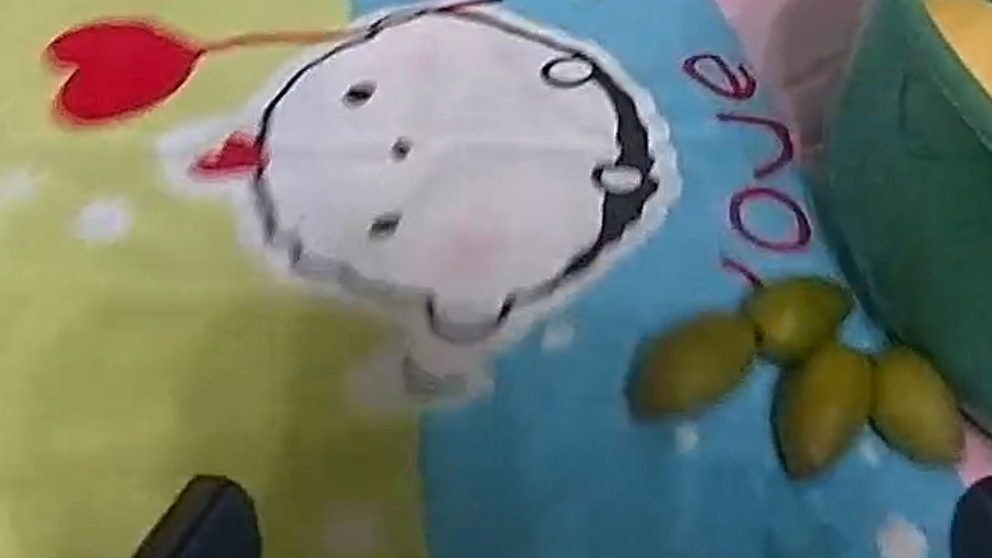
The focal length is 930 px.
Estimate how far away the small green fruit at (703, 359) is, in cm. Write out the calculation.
True span: about 3.0 cm
Edges: (628, 398), (755, 334)
Span in pixels = sqrt((755 - 628)^2 + (398 - 334)^2) = 142 px
Distance from the camera = focal length * true span / span in pixels = 930 * 3.0 / 142 = 19.6 cm
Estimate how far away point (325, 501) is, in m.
0.155
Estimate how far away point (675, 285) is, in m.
0.211
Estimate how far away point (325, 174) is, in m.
0.205
